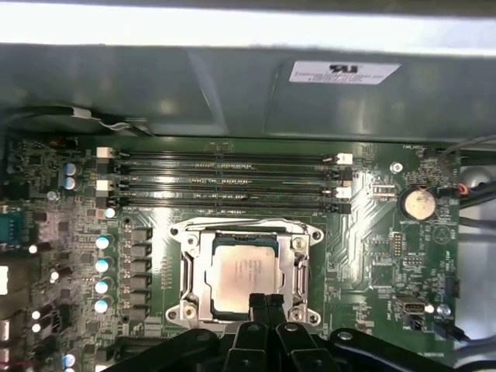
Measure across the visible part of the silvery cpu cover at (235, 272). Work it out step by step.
Actual size ≈ 8.2 cm
Edges: (181, 272), (308, 274)
Apparent size = sqrt((308 - 181)^2 + (274 - 272)^2) = 127 px
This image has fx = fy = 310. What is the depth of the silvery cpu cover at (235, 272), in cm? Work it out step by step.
Depth = focal length * actual size / apparent size = 310 * 8.2 / 127 = 20.0 cm
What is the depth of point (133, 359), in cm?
9.2
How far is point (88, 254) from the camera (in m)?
0.204
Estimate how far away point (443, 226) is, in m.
0.205
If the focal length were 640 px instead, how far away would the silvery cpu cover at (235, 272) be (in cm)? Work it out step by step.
Depth = focal length * actual size / apparent size = 640 * 8.2 / 127 = 41.3 cm
